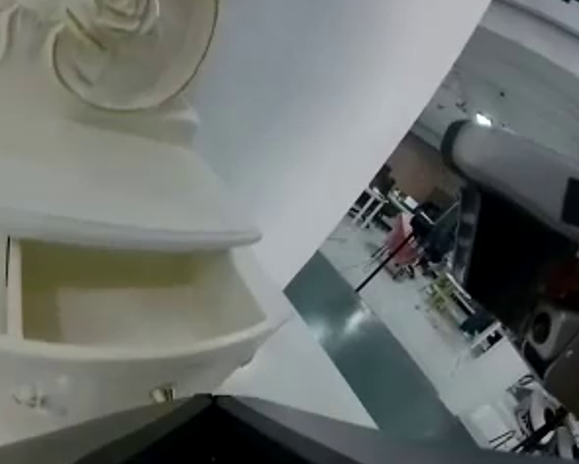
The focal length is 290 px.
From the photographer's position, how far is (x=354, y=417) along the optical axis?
259 millimetres

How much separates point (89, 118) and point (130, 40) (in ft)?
0.22

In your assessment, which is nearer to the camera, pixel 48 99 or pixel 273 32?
pixel 48 99

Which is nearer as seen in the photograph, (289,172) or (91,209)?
(91,209)

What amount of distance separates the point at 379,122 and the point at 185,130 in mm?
431

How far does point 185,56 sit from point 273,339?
10.37 inches

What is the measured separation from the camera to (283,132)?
1.354ft

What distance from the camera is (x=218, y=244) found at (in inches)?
7.25

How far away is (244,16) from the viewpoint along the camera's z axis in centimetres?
26.6

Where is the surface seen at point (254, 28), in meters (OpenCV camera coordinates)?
(-0.027, -0.213, 0.281)

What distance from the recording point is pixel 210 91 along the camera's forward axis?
11.75 inches

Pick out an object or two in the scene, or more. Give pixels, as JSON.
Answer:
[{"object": "drawer", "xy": [110, 343]}]

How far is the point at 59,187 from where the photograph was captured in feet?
0.40

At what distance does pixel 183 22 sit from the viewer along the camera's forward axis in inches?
7.56

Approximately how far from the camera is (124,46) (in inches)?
6.72

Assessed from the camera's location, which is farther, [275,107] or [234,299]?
[275,107]

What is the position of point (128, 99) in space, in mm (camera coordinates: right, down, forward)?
(-120, -108, 200)

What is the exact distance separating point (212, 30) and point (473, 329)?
17.613 ft
